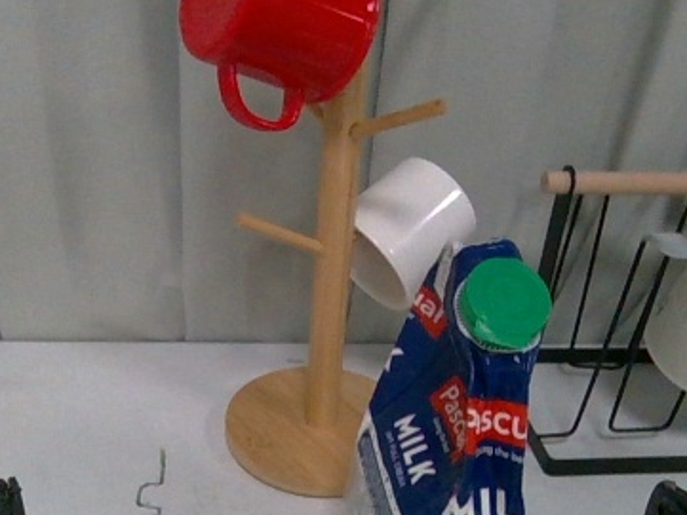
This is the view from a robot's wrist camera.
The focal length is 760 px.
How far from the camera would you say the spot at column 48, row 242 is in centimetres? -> ~51.3 cm
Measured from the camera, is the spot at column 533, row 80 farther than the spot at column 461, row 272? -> yes
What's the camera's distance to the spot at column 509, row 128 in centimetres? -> ~51.4 cm
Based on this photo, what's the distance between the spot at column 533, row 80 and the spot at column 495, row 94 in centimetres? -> ~2.5 cm
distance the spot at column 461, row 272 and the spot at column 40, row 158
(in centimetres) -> ~31.7 cm
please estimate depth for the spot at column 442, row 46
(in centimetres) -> ~47.5 cm
